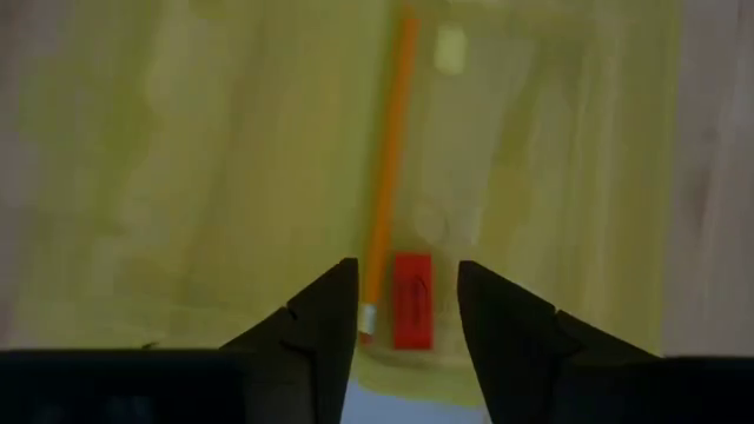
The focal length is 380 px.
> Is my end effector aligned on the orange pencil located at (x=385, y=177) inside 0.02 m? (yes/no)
yes
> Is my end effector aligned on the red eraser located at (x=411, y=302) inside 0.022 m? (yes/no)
no
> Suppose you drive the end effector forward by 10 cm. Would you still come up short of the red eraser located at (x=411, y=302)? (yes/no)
no
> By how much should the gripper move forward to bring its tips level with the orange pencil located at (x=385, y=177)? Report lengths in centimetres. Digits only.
10.1
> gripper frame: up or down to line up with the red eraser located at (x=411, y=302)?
down
